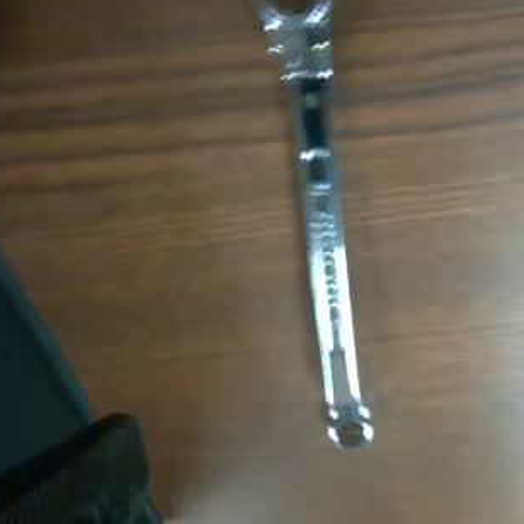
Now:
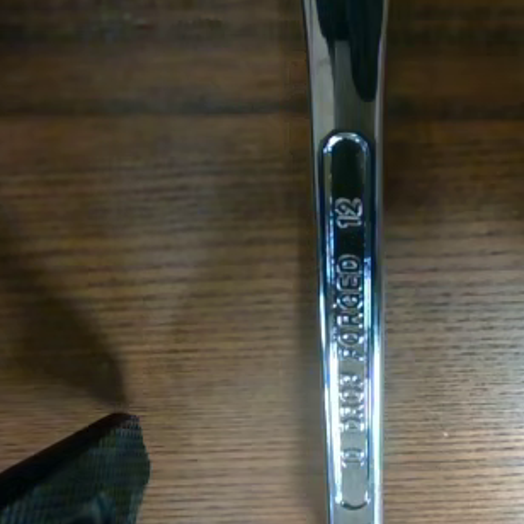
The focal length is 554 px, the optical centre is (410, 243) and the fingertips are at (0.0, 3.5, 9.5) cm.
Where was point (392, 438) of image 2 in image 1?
[359, 322]
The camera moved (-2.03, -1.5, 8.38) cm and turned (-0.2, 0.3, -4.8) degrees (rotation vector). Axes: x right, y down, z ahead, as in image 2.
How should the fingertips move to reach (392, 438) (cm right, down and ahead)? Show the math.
Match in image 1: (359, 322)
Lens distortion: small
Without the rotation = (359, 322) rotated by (0.2, -0.3, 4.8) degrees = (350, 315)
Parallax in y = 315 - 438 = -123 px
Pixels from centre = 315 - 243 = 72 px
Depth = (focal length × move down - pixels from centre × move ahead) / parallax = (554 × (-1.5) - 72 × 8.38) / (-123) = (-831 - 603.36) / (-123) = -1434.36 / (-123) = 11.7 cm
Right of the camera = (x - centre x) × depth / focal length = (392 - 410) × 11.7 / 554 = -0.4 cm
Down from the camera = (y - centre y) × depth / focal length = (438 - 243) × 11.7 / 554 = 4.1 cm
Offset = (right, down, depth) - fingertips = (-0.4, 4.1, 11.7) - (0.0, 3.5, 9.5) = (-0.4, 0.6, 2.2) cm
Is that point where the fingertips would close? no
